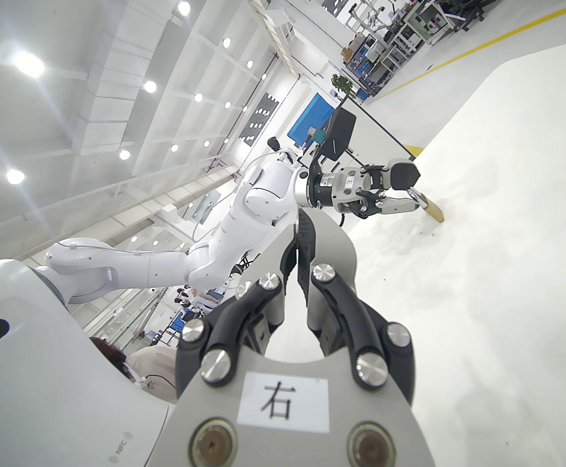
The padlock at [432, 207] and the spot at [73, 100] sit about 3.98 metres from each other.
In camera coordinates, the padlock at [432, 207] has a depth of 0.30 metres.
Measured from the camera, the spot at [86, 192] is 3.42 metres away.
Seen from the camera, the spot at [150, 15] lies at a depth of 2.47 metres.
